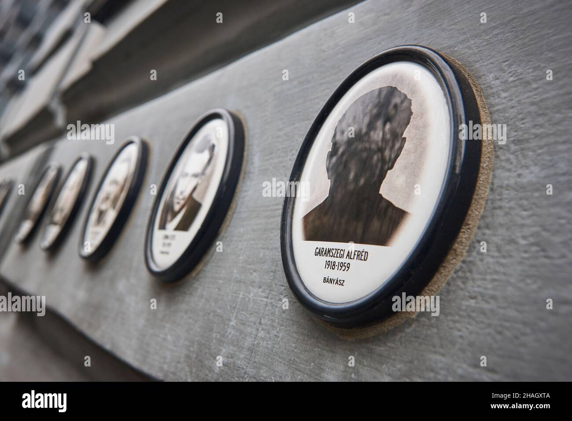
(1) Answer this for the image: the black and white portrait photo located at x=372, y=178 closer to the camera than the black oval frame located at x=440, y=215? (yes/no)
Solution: No
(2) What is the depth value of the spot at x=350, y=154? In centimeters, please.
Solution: Roughly 25.1 cm from the viewpoint.
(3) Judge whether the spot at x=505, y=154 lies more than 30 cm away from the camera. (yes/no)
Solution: No
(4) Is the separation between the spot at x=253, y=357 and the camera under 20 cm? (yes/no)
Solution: No
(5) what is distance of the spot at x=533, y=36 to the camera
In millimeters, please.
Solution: 202 mm, roughly.
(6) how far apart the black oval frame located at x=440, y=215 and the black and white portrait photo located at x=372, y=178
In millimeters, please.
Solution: Roughly 47 mm.
